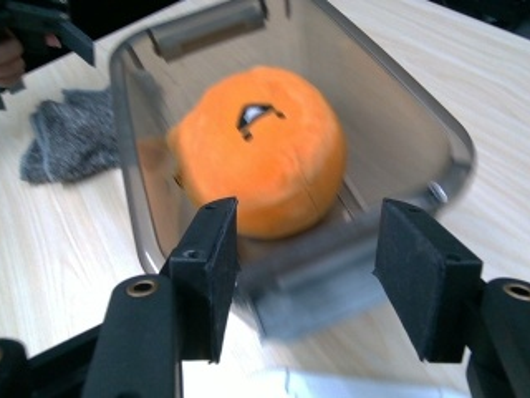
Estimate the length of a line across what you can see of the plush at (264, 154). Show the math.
Physical size ≈ 12.1 cm
Edges: (204, 94), (324, 214)
Size in pixels = sqrt((324 - 204)^2 + (214 - 94)^2) = 170 px
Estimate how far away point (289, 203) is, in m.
0.222
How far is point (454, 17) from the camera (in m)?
0.448
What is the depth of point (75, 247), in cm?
32.9
